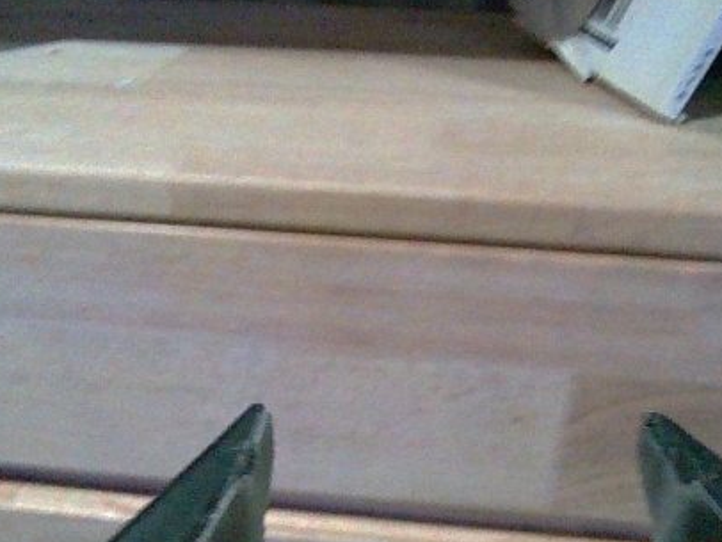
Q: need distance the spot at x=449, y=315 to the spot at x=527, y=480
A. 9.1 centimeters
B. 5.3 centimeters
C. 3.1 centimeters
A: A. 9.1 centimeters
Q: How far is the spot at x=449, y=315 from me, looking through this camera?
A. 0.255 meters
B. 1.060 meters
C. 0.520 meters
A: A. 0.255 meters
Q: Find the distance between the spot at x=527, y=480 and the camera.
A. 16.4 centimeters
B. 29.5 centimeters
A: B. 29.5 centimeters
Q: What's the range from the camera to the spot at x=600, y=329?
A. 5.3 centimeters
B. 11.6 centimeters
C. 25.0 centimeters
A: C. 25.0 centimeters
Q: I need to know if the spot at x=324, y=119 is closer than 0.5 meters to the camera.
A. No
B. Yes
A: B. Yes
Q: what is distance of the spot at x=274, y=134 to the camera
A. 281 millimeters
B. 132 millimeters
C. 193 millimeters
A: A. 281 millimeters
